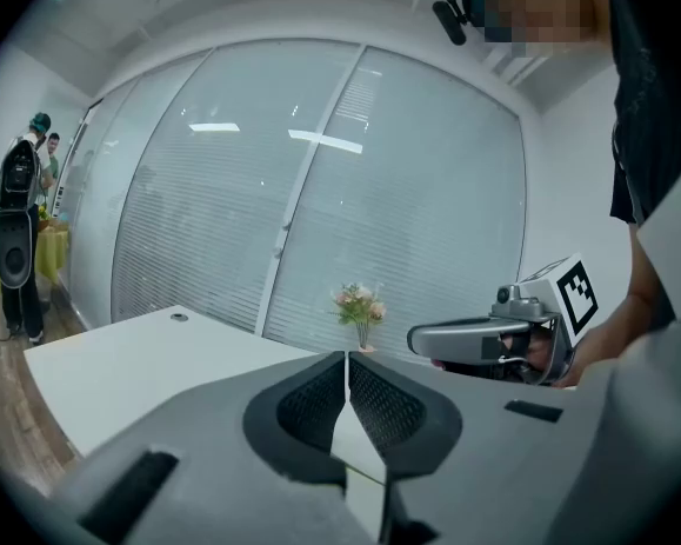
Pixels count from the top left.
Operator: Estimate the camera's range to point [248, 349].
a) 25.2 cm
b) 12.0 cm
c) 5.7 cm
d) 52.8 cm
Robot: d
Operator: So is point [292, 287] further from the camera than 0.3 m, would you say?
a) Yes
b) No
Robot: a
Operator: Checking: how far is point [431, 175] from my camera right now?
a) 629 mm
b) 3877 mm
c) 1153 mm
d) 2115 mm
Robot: a
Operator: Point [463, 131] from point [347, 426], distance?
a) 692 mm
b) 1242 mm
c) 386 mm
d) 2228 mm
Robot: b
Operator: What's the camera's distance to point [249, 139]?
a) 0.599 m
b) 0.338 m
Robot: a
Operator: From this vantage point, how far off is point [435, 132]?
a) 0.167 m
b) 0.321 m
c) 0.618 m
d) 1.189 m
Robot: c
